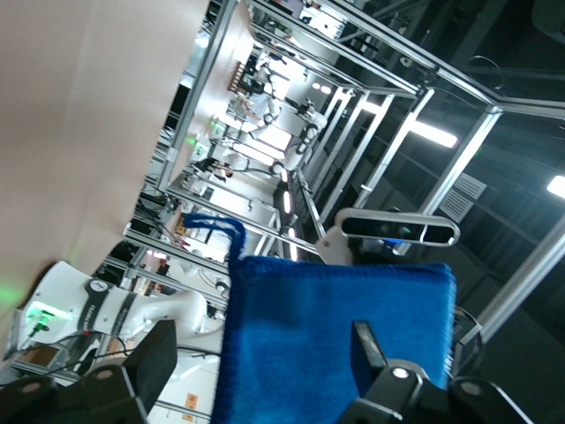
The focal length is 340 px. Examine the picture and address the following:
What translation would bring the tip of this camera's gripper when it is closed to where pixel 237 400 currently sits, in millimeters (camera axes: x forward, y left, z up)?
(7, 14, -31)

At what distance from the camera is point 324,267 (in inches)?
7.26

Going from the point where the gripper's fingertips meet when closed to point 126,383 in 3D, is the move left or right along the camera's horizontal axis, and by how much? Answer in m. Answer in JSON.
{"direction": "left", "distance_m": 0.039}

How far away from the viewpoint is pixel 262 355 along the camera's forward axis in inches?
6.94

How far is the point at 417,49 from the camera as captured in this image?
1183 mm

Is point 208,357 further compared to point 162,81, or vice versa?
point 162,81

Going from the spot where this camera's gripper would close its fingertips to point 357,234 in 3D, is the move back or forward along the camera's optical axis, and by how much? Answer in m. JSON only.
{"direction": "forward", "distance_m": 0.167}

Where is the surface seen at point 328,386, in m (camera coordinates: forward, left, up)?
(0.182, -0.023, -0.091)

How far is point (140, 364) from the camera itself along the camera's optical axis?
0.387 feet

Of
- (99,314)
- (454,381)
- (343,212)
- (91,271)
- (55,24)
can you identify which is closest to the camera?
(454,381)

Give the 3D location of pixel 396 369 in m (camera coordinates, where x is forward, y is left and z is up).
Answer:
(0.110, -0.036, -0.050)

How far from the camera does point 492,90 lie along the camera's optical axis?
4.125ft

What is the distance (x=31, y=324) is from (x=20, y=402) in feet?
2.79

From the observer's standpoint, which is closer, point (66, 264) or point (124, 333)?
point (124, 333)

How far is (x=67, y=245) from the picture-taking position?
2.874ft

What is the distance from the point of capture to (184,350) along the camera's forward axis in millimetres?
783

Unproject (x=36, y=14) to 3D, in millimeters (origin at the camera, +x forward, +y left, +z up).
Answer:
(434, 317, 256)

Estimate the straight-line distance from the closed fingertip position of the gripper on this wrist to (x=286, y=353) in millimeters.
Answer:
21

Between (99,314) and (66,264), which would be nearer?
(99,314)

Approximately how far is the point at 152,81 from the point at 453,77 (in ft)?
3.39

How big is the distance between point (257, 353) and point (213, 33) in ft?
6.61

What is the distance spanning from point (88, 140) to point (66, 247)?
31.3 centimetres

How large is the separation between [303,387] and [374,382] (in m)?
0.09

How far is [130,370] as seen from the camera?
0.383 feet

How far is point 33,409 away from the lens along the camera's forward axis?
0.10 meters

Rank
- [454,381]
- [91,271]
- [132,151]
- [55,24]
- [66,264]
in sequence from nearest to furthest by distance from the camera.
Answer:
[454,381] → [55,24] → [66,264] → [132,151] → [91,271]

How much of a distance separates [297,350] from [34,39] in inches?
20.72
